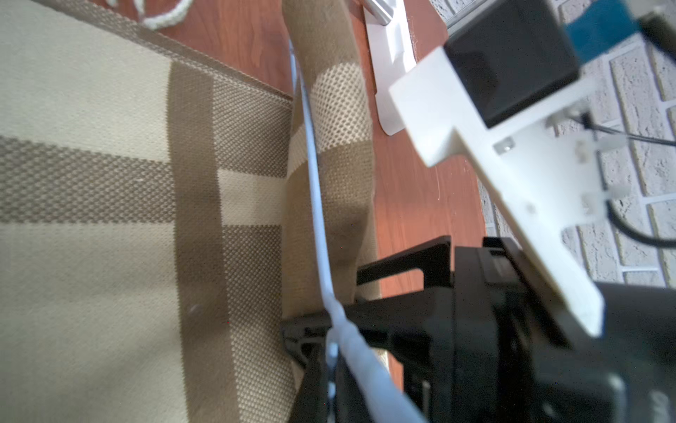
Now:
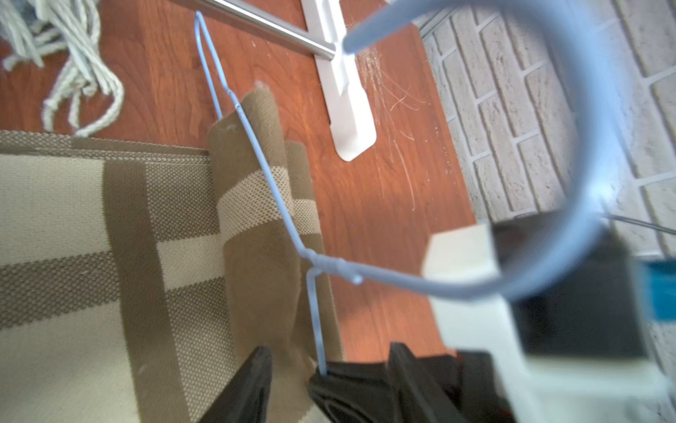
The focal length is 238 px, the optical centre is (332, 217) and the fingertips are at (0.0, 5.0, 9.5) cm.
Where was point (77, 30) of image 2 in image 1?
out of view
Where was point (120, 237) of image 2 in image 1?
[182, 151]
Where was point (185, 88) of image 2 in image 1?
[248, 11]
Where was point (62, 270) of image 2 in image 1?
[115, 171]
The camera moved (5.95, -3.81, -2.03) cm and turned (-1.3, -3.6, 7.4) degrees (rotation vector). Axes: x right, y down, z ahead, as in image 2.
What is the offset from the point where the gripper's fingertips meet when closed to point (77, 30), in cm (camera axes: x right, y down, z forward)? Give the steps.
Same point in image 1: out of view, so can't triangulate
Depth by eye ≈ 15.0 cm
Right of the camera ≈ -16.1 cm
Down from the camera ≈ -11.2 cm
Offset = (right, down, depth) − fingertips = (-16.1, -11.2, 15.0) − (0.0, 5.0, 9.5) = (-16.1, -16.2, 5.5) cm
Between the fingers? no
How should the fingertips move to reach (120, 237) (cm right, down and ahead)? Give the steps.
Same point in image 1: (182, 151)
Lens distortion: small
With the camera's turn undone = (182, 151) rotated by (1.3, 3.6, -7.4) degrees = (194, 166)
Disparity in x = 194 − 120 = 74 px
Pixels from centre = 194 − 332 = -138 px
Depth = (focal length × move right − pixels from centre × move ahead) ÷ disparity = (238 × 5.95 − (-138) × (-2.03)) ÷ 74 = (1416.1 − 280.14) ÷ 74 = 1135.96 ÷ 74 = 15.4 cm
Right of the camera ≈ -13.8 cm
Down from the camera ≈ 1.1 cm
Offset = (right, down, depth) − fingertips = (-13.8, 1.1, 15.4) − (0.0, 5.0, 9.5) = (-13.8, -3.9, 5.9) cm
Between the fingers? no
